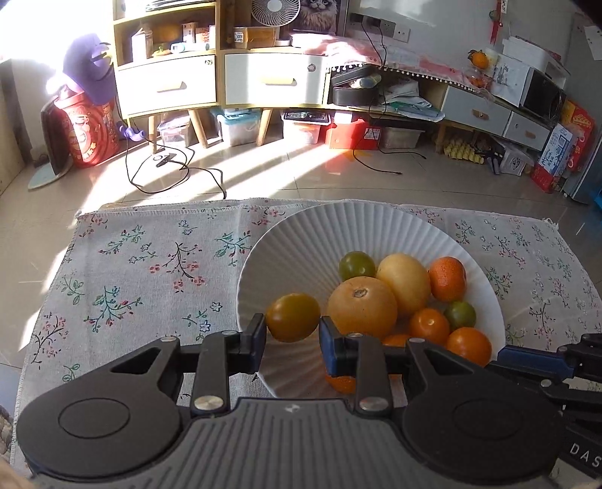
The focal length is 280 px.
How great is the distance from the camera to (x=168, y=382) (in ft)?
0.243

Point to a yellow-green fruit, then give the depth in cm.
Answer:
(294, 317), 14.4 cm

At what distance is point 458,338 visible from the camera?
0.525 ft

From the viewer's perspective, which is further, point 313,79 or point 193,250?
point 313,79

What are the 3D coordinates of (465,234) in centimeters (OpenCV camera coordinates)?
(22.3, -2.9, 31.0)

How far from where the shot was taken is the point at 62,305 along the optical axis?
0.630 feet

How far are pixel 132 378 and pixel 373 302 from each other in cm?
15.2

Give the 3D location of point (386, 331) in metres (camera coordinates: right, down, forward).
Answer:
(0.062, 0.049, 0.174)

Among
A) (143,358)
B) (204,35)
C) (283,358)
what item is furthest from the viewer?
(204,35)

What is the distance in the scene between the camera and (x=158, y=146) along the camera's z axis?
1.020 m

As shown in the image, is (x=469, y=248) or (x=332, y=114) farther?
(x=332, y=114)

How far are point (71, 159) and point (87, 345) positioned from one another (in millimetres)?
1257

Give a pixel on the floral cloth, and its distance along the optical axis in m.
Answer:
[151,271], 0.228 m

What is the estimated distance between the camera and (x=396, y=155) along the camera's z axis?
3.701 ft

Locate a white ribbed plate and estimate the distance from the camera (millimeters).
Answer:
(301, 241), 232 millimeters

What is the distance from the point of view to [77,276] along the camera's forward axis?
0.215m

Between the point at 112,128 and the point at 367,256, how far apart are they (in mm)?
1249

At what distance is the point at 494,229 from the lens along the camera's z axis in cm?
32.4

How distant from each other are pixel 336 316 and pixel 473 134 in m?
1.622

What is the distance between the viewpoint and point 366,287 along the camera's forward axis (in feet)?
0.613
